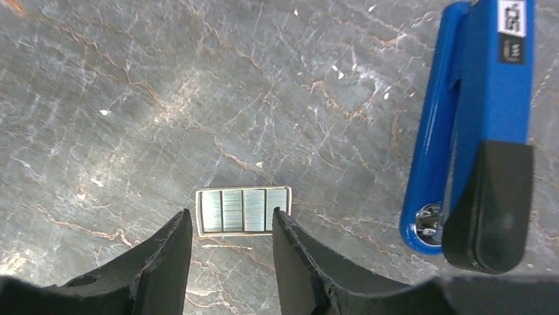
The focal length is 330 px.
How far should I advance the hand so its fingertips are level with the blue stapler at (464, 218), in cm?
0.7 cm.
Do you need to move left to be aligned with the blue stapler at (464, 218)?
No
